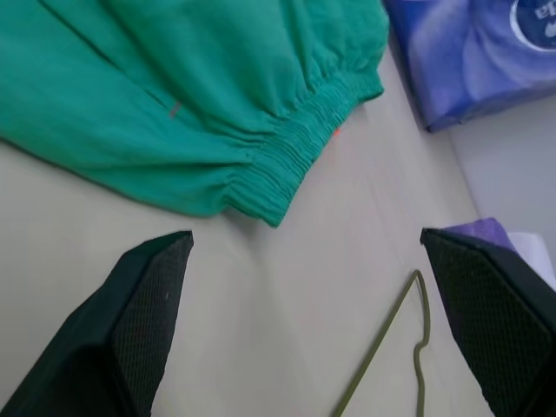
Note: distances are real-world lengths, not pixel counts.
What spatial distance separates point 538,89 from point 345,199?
372mm

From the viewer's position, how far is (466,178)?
1.931 ft

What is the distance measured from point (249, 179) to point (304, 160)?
1.48 inches

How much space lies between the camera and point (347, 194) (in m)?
0.236

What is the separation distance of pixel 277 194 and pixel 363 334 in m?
0.110

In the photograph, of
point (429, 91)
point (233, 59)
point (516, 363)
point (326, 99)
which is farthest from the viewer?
point (429, 91)

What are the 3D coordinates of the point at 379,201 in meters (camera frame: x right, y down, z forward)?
(0.085, -0.005, 0.279)

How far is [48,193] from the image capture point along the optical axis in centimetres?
9.4

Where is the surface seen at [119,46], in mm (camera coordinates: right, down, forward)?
(-54, -57, 118)

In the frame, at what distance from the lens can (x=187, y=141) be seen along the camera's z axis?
0.129 metres

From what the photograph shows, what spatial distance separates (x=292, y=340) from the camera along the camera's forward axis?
0.152m

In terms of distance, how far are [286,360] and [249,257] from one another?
0.153 ft

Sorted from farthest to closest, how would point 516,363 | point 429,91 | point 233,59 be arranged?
point 429,91 → point 233,59 → point 516,363

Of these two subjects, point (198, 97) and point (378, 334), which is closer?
point (198, 97)

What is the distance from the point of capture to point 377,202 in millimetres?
275

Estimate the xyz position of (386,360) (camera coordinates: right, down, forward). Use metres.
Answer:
(0.070, 0.096, 0.215)

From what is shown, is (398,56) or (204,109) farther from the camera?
(398,56)

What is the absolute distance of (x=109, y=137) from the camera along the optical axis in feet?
0.344

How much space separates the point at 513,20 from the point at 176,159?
1.619 ft

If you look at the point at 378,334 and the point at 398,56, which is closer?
the point at 378,334

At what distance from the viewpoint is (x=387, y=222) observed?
28.3 cm

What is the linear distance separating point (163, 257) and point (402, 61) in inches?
19.83

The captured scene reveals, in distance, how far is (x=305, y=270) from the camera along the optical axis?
0.173 m
